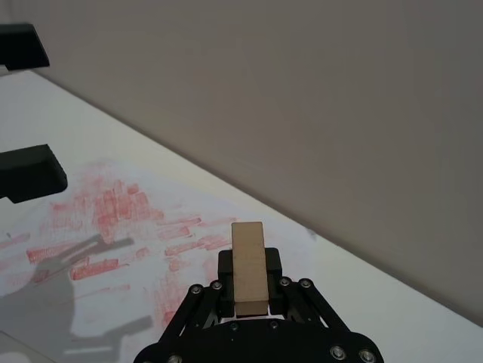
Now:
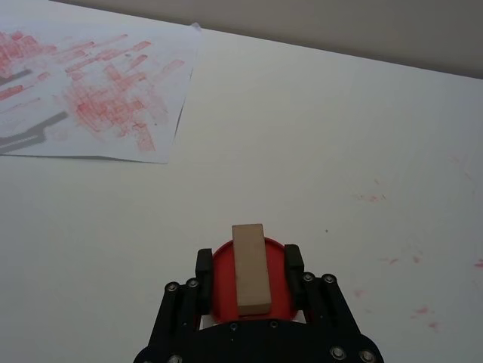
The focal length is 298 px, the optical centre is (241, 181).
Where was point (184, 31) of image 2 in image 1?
[300, 232]
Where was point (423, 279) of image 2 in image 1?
out of view
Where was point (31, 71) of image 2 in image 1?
[132, 242]
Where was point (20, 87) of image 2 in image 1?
[116, 262]
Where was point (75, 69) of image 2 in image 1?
[176, 253]
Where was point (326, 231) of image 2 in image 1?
out of view
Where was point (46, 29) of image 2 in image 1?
[160, 188]
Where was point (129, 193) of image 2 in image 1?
out of view
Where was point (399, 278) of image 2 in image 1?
out of view
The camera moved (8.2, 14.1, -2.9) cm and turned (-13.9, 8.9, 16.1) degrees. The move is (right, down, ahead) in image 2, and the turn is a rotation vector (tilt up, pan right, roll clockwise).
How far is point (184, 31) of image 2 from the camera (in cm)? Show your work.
Match in image 1: (300, 232)
Lens distortion: small
Without the rotation = (300, 232) rotated by (13.9, -8.9, -16.1) degrees = (255, 148)
Parallax in y = 148 - 31 = 117 px
Pixels from centre = 148 - 181 = -33 px
Depth = (focal length * move down - pixels from centre * move ahead) / parallax = (298 * 14.1 - (-33) * (-2.9)) / 117 = (4201.8 - 95.7) / 117 = 4106.1 / 117 = 35.1 cm
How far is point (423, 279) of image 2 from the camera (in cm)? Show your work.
Match in image 1: out of view, so can't triangulate
Estimated depth ≈ 19.6 cm
